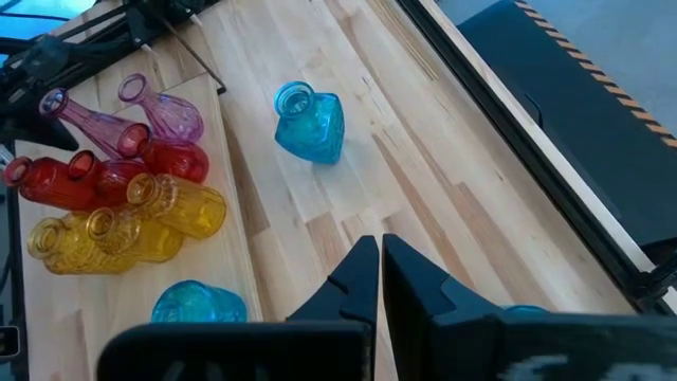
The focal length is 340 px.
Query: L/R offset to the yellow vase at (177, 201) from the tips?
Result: 19.0 centimeters left.
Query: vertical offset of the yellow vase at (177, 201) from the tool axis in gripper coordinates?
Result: 8.2 centimeters down.
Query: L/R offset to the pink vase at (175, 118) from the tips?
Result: 23.0 centimeters left.
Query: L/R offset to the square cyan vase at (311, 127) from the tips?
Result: 4.9 centimeters left.
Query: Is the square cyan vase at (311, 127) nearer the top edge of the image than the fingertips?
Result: Yes.
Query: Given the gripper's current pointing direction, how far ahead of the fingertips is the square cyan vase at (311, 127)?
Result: 29.0 centimeters.
